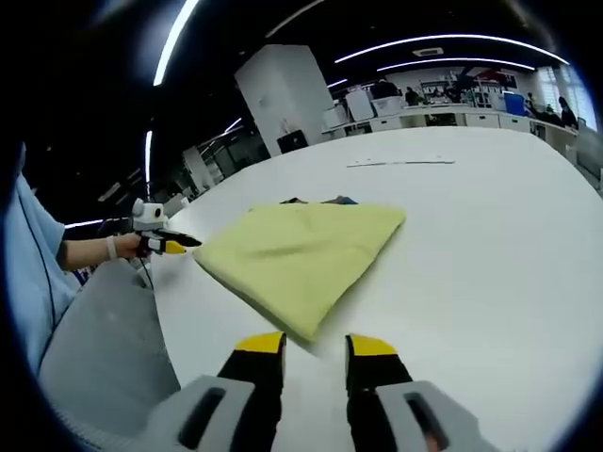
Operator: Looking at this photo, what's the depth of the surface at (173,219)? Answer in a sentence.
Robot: The camera is 1.148 m from the surface at (173,219).
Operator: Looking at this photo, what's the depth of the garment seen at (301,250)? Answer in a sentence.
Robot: The camera is 0.246 m from the garment seen at (301,250).
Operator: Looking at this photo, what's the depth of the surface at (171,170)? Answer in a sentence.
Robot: The camera is 4.329 m from the surface at (171,170).
